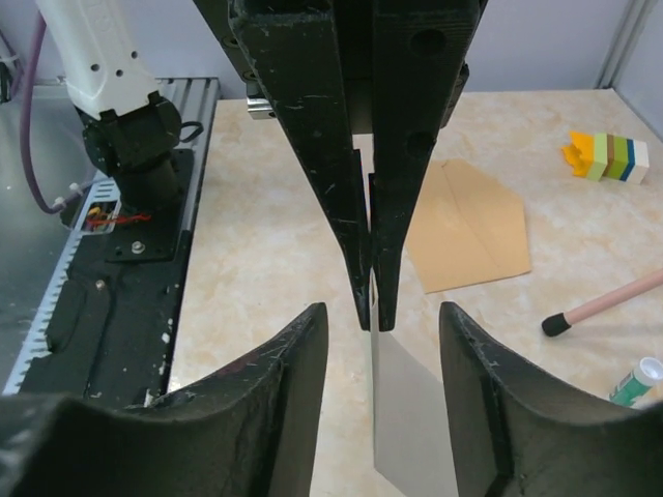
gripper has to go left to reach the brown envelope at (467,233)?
no
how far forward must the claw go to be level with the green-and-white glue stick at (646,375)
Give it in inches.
2.8 in
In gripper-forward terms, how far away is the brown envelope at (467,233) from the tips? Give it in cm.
29.2 cm
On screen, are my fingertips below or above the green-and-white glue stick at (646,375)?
above
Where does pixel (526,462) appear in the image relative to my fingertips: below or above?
below
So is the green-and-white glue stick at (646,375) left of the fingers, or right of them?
right
